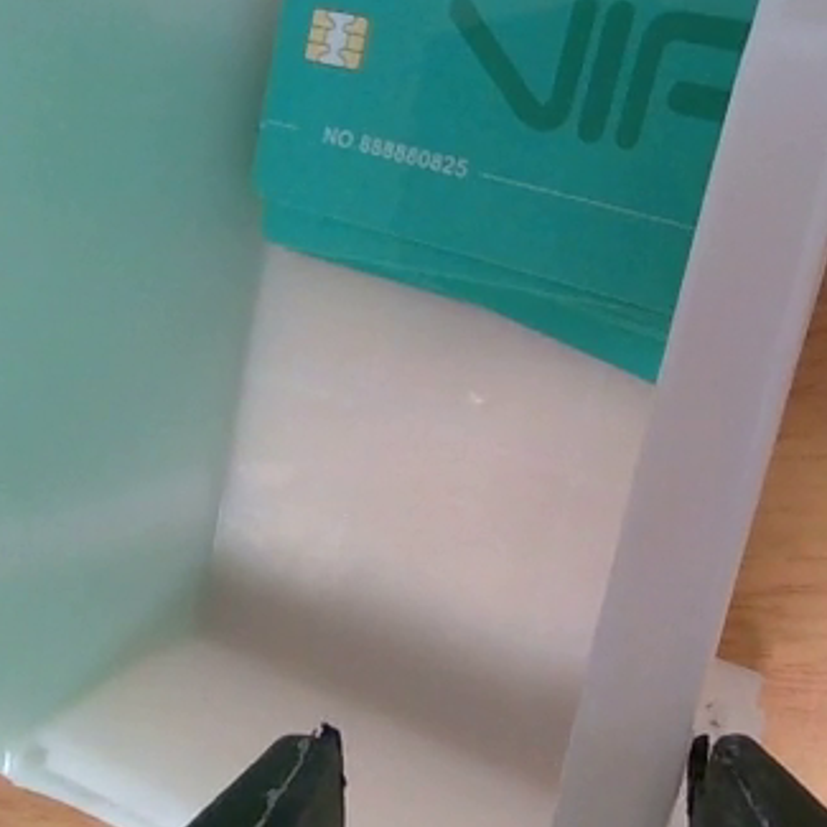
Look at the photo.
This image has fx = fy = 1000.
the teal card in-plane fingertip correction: 0.2 cm to the left / 5.7 cm up
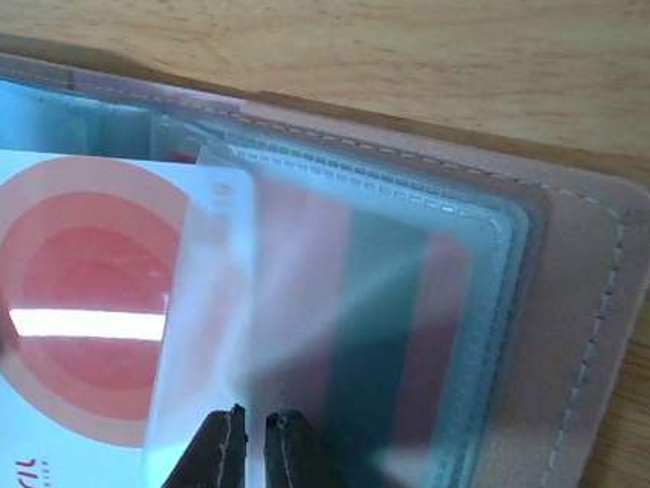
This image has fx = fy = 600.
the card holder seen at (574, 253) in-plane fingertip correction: 3.7 cm to the right / 3.9 cm up
